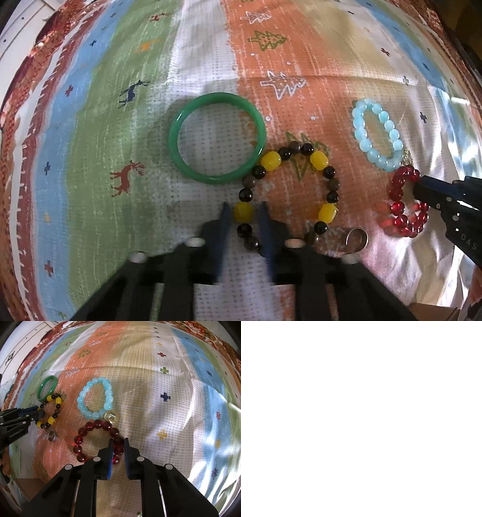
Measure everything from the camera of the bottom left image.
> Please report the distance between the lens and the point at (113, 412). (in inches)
5.1 in
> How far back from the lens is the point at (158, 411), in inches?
4.8 in
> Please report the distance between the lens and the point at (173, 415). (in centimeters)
11.7 cm
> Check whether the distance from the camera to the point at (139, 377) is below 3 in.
nope
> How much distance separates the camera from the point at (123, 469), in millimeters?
108 mm
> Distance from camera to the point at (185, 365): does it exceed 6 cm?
yep
